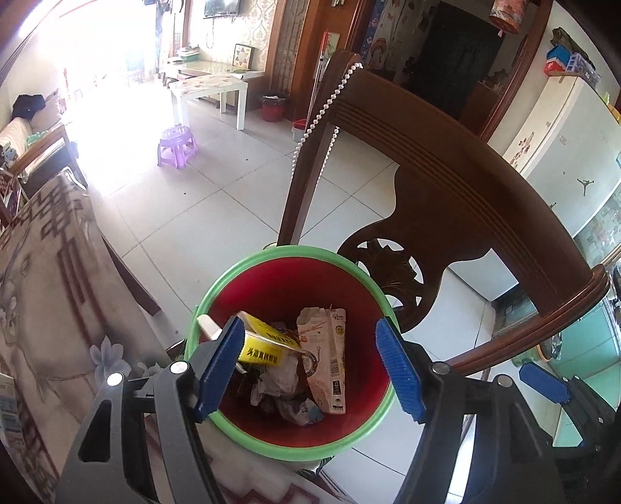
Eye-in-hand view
The span of the torn carton seen at column 324, row 360 from edge to edge is 5.8 cm.
In the depth comparison of the torn carton seen at column 324, row 360 and the bin seen at column 229, row 425, the closer one is the bin.
The distance between the lens and the yellow box seen at column 268, row 342 is 26.9 cm.
